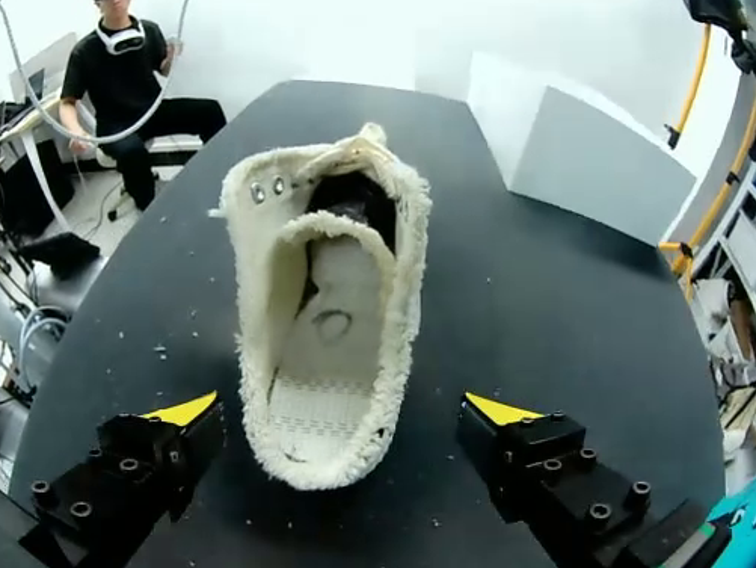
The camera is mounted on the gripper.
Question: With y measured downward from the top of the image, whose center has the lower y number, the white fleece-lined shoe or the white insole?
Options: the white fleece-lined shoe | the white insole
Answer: the white fleece-lined shoe

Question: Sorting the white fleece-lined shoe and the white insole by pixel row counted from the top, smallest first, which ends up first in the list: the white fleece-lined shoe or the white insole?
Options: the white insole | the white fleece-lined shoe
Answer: the white fleece-lined shoe

